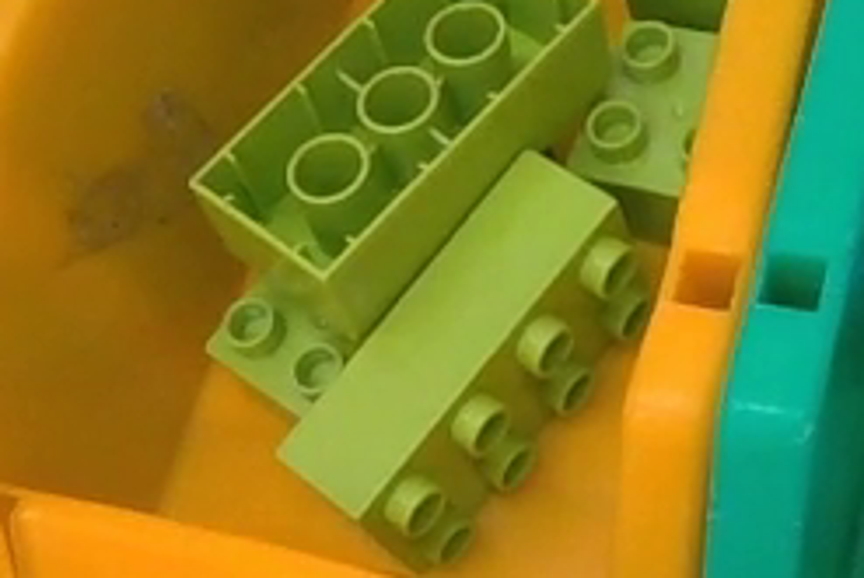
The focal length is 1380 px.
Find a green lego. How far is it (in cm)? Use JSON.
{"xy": [491, 348], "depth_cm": 20.8}
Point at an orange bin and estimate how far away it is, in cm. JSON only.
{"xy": [71, 92], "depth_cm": 21.0}
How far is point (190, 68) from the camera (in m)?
0.23
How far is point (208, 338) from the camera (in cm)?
25.5
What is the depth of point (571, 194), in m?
0.21
